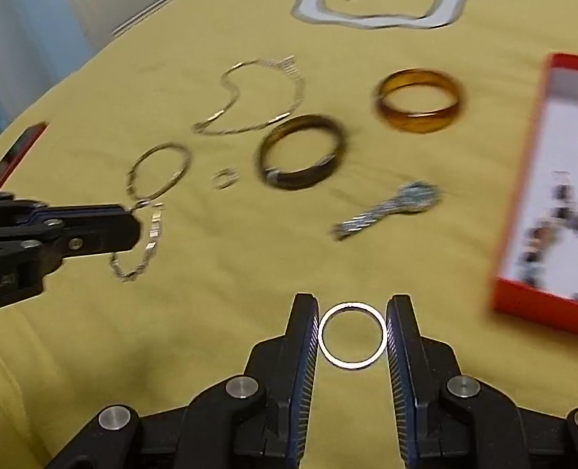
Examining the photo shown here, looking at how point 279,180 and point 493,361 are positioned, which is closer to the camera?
point 493,361

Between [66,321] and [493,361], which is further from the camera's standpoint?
[66,321]

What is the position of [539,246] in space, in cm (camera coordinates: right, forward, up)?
(14.4, 21.2, -0.9)

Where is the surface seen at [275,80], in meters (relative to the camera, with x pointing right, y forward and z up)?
(-0.017, 0.410, 0.157)

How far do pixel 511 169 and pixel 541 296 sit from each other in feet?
0.38

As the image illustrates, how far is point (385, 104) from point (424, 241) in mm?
128

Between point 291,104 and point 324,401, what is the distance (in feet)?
0.88

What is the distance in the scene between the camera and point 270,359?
0.10 m

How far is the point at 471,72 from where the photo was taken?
325 mm

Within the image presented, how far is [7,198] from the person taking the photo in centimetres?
18.0

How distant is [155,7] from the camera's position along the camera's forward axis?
1120 mm

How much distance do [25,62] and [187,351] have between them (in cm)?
156.6

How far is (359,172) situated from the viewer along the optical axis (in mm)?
298

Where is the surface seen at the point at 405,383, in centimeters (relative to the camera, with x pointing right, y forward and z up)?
(2.4, 8.3, -3.2)

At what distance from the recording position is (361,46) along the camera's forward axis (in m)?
0.40

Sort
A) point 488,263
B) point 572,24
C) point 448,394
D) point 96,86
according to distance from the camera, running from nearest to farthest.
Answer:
1. point 448,394
2. point 488,263
3. point 572,24
4. point 96,86

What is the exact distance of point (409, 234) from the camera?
25.4 centimetres

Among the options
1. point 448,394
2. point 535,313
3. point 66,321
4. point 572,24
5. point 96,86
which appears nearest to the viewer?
point 448,394

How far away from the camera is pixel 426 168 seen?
0.28 m

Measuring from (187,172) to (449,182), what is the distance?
222 millimetres

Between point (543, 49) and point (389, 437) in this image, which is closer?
point (389, 437)

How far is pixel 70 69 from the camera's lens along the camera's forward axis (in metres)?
1.16

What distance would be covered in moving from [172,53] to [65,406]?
0.49m
